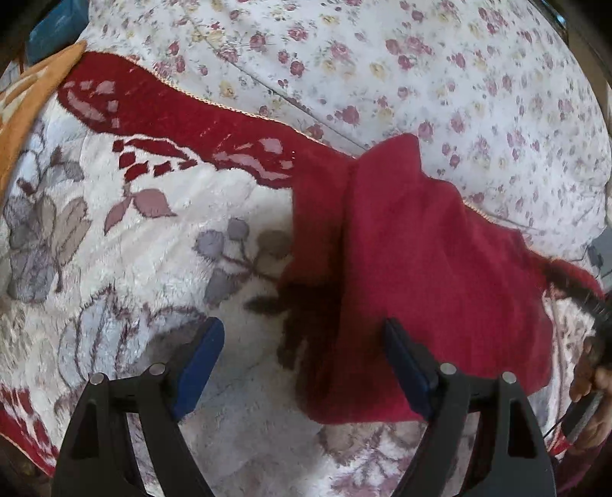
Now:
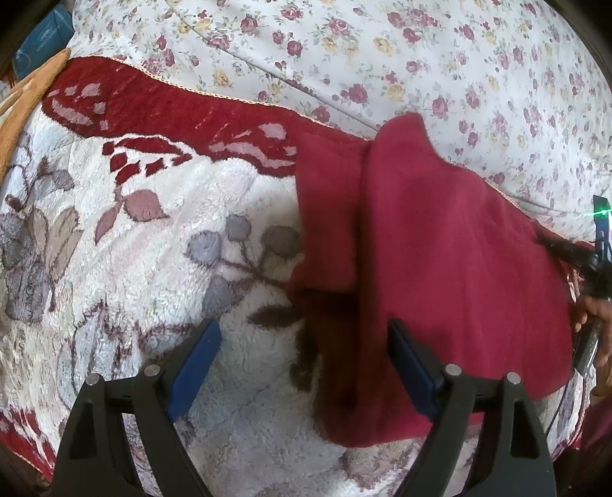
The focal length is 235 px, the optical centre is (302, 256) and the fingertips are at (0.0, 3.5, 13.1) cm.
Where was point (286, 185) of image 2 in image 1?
[280, 196]
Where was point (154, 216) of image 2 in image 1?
[162, 214]
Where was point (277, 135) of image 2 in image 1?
[275, 149]
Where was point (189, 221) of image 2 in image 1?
[196, 220]
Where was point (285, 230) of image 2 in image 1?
[278, 234]
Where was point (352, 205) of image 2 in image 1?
[338, 218]
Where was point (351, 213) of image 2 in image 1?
[337, 225]
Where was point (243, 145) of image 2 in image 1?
[244, 156]
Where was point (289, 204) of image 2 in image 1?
[282, 212]
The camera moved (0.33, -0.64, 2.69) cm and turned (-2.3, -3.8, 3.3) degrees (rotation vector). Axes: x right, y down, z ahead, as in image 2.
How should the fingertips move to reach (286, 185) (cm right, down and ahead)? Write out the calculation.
Match in image 1: (280, 196)
Lens distortion: small
Without the rotation = (280, 196) rotated by (2.3, 3.8, -3.3) degrees = (292, 187)
Disparity in x = 292 - 286 = 6 px, too small to triangulate
Depth: about 17.9 cm
Right of the camera: about -1.3 cm
Down from the camera: about -5.6 cm
Offset = (right, down, depth) - fingertips = (-1.3, -5.6, 17.9) - (0.0, 3.5, 13.1) = (-1.3, -9.1, 4.8) cm
If I closed now, would that point be between the fingertips? no
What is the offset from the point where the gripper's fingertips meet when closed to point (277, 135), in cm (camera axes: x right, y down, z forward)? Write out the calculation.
Match in image 1: (275, 149)
Lens distortion: too large to triangulate
Depth: about 20.6 cm
Right of the camera: about -2.4 cm
Down from the camera: about -11.8 cm
Offset = (right, down, depth) - fingertips = (-2.4, -11.8, 20.6) - (0.0, 3.5, 13.1) = (-2.4, -15.3, 7.5) cm
If I closed now, would that point be between the fingertips? no
